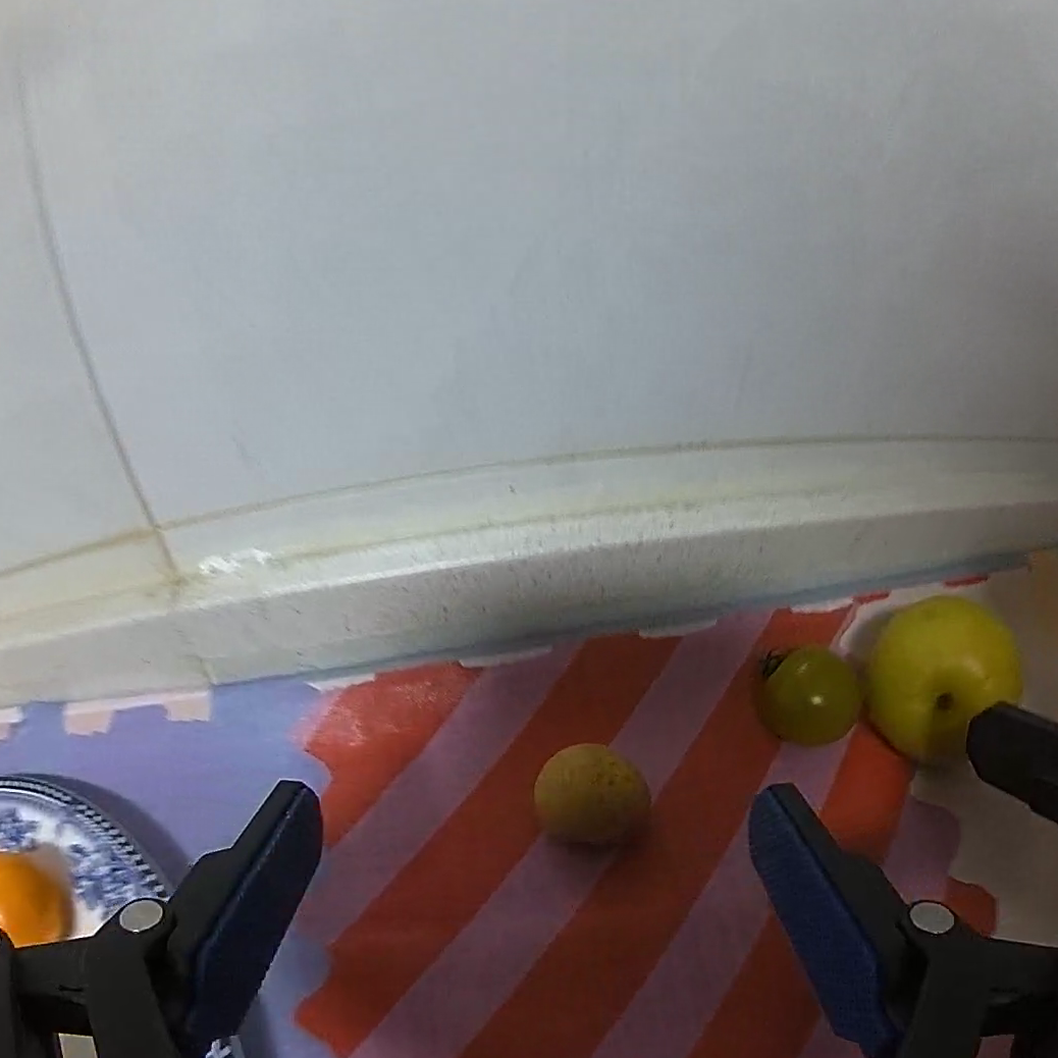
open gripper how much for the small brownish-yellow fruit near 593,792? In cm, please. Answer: 2.9 centimeters
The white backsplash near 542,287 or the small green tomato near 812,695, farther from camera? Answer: The more distant is the small green tomato.
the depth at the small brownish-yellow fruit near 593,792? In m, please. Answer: 0.141 meters.
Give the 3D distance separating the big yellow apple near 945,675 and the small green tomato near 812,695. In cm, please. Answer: Around 3.7 centimeters.
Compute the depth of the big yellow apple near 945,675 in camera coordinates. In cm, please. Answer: Depth: 13.4 centimeters.
